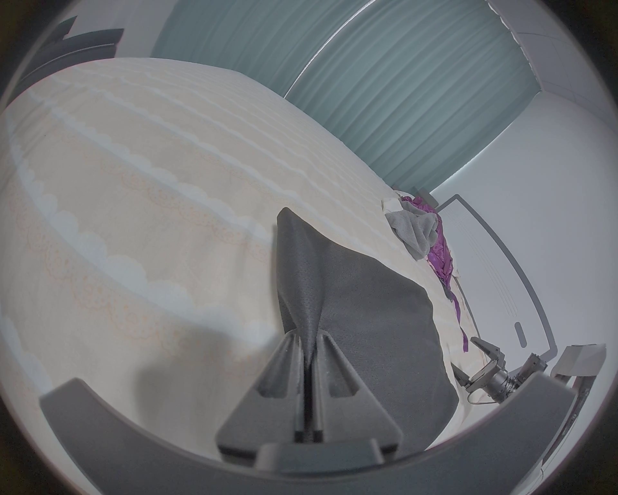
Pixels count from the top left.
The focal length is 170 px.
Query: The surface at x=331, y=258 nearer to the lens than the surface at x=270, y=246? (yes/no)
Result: no
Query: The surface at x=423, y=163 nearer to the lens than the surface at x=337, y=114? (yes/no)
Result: no
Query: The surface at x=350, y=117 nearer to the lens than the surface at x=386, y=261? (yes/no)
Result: no
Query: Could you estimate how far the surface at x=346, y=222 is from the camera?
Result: 25.3 centimetres
